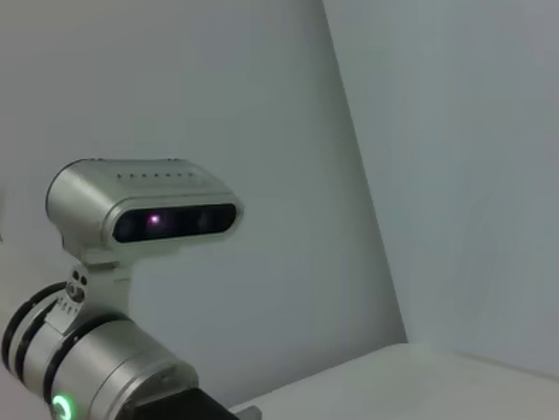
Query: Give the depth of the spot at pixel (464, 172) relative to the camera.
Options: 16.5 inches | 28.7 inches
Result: 28.7 inches
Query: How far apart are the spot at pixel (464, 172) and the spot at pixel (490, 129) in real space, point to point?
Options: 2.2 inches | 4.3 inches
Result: 2.2 inches
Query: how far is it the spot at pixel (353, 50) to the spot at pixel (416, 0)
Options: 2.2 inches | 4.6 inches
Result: 4.6 inches
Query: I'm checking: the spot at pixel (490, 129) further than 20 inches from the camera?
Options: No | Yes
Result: Yes
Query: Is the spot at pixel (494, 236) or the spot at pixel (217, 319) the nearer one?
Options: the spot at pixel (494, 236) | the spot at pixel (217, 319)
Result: the spot at pixel (494, 236)
